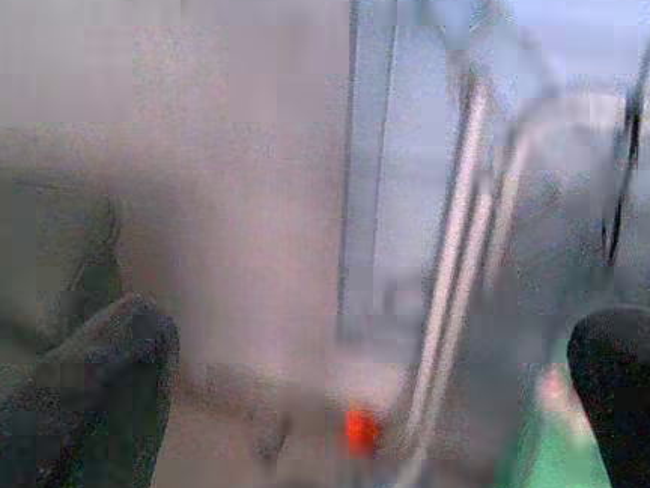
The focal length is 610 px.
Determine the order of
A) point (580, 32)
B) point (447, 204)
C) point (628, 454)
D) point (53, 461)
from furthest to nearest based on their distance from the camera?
point (447, 204)
point (580, 32)
point (628, 454)
point (53, 461)

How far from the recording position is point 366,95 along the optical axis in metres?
0.962

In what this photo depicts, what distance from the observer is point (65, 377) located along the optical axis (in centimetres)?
7.3

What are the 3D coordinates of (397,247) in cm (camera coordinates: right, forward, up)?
(12.6, 105.4, -0.8)

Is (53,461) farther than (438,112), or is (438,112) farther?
(438,112)

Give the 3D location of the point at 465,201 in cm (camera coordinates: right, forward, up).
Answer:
(21.3, 92.8, 6.3)

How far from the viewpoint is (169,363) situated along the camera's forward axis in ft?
0.321

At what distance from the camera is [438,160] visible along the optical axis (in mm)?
963

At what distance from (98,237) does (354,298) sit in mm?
464

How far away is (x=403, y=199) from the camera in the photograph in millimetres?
1011

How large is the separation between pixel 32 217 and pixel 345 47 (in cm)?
58.4

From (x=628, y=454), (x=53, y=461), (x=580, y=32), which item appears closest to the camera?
(x=53, y=461)

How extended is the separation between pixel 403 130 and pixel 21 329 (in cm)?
63.3

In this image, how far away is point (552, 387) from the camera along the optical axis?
551 mm

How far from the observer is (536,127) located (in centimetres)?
88.0

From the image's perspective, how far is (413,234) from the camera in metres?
1.032

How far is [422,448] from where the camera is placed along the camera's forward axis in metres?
1.061

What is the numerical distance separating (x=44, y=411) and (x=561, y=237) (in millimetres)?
965

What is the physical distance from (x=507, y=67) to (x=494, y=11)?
77mm

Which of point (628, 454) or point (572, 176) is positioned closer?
point (628, 454)

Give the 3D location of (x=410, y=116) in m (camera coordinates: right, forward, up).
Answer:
(0.130, 0.951, 0.194)

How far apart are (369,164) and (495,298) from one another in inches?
12.15
